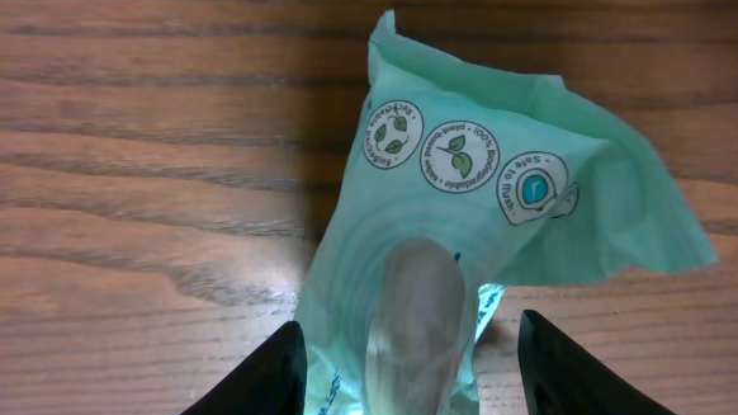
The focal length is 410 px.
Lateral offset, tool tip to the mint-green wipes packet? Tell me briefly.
Best guess: 0.020 meters right.

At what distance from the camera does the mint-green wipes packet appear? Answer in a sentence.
It's about 0.075 meters away.

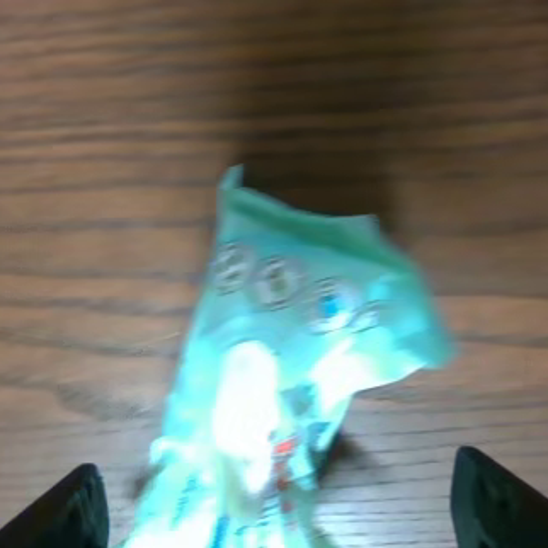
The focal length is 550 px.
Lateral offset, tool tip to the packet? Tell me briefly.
Best guess: 0.012 meters right.

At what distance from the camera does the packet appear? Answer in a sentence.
It's about 0.130 meters away.

